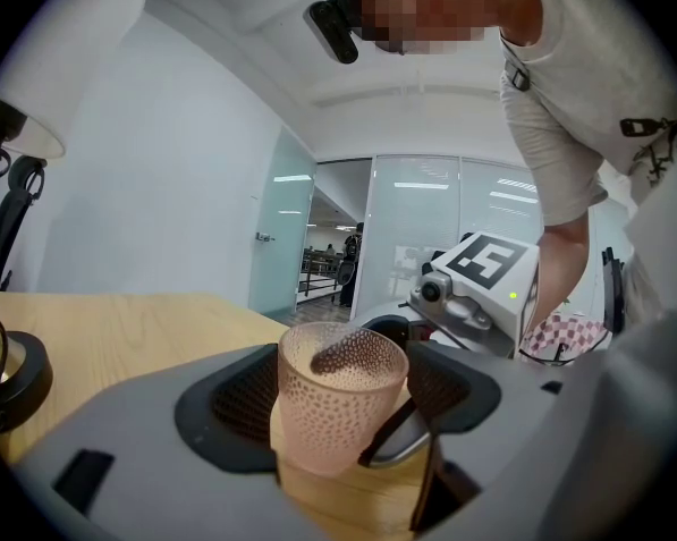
1. What's the distance to the spot at column 361, row 302 from the camera position?
2.14 m
2. Determine the distance from the spot at column 217, row 290 to the spot at column 272, row 160.
1.53 m
3. How far from the camera would you say the spot at column 430, row 171 is?
1.74 m
4. Tell me the distance from the camera to the spot at column 217, row 290.
1.36 m
5. So how far away from us is the spot at column 411, row 261 in this picture?
1.89 m
6. How far does the camera sit from the spot at column 242, row 196?
1.45 m
